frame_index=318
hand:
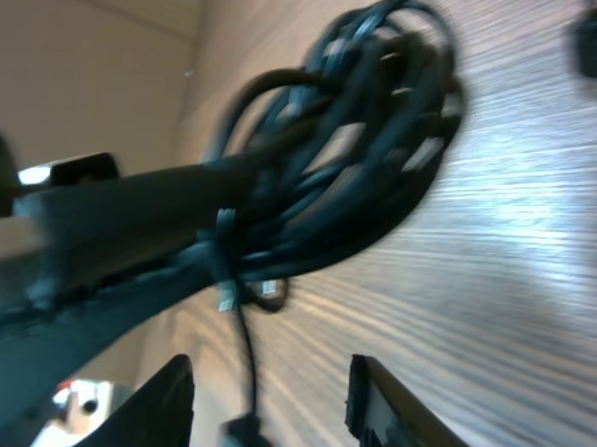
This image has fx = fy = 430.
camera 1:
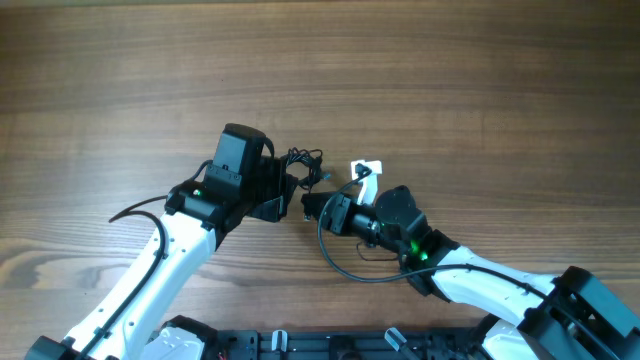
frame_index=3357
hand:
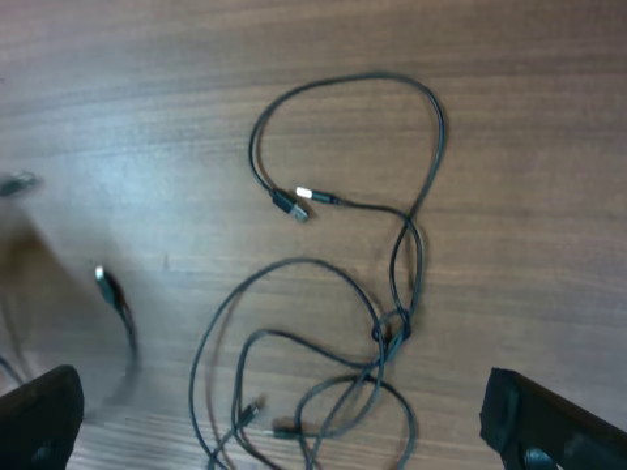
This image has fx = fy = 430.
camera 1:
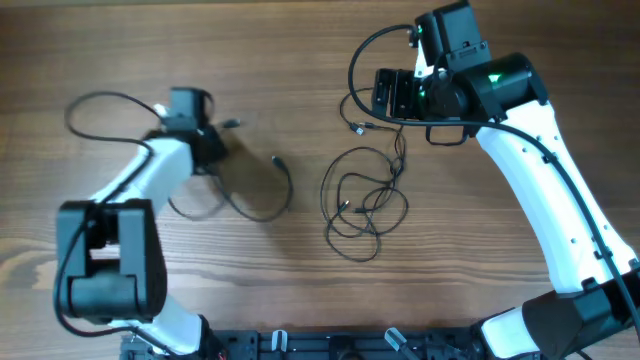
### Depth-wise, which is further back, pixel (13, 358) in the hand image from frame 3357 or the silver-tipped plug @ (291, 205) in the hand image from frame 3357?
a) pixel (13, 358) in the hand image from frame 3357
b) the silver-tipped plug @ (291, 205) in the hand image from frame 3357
a

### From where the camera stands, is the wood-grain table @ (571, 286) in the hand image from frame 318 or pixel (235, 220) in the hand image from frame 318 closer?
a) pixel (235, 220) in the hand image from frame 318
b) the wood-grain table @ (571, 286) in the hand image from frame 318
a

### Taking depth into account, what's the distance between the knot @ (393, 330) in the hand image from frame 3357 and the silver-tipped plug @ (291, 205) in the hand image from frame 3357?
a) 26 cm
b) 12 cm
b

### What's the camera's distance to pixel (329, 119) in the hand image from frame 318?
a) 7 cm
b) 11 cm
b

